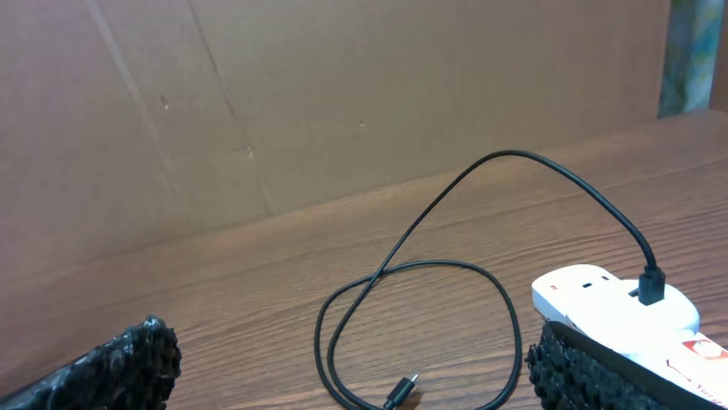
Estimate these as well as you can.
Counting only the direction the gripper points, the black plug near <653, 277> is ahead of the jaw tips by 0.12 m.
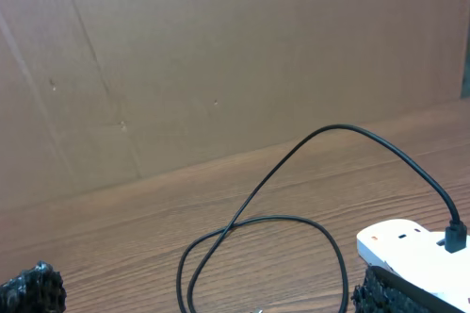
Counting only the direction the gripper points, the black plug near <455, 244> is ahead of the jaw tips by 0.12 m.
